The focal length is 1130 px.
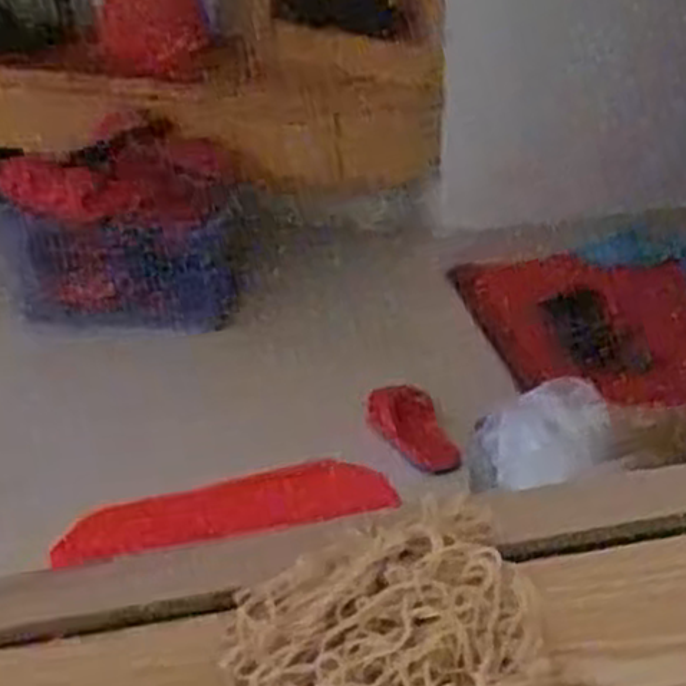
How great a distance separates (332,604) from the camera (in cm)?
53.8

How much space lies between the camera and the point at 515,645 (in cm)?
51.3

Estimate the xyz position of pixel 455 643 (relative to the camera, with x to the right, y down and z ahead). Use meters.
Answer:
(0.051, 0.137, 0.504)

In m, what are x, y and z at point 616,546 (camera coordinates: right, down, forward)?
(0.157, 0.117, 0.631)

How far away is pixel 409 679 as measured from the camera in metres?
0.491

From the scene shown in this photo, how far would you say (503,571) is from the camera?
1.793 ft

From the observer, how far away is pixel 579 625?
0.568m

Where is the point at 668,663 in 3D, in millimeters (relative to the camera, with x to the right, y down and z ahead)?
(163, 162, 547)

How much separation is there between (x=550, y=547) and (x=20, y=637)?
0.290 meters

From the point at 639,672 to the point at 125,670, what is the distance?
10.10 inches

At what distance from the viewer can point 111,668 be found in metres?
0.565

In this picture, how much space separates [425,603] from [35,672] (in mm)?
203

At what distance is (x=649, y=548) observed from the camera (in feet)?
2.036

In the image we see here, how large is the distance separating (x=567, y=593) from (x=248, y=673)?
0.588ft

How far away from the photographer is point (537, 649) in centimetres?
51.9

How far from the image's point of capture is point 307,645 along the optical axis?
522 mm

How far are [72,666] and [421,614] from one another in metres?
0.183
